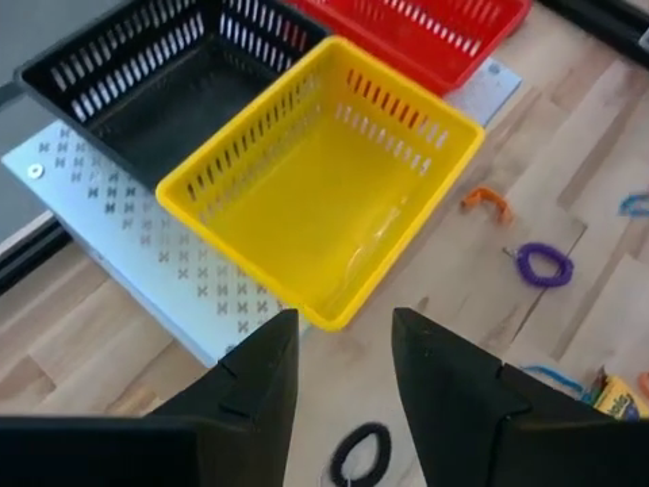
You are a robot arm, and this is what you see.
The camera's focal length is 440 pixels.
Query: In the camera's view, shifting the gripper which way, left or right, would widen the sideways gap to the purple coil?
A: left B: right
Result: A
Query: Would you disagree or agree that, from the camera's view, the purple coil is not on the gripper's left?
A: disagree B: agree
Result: B
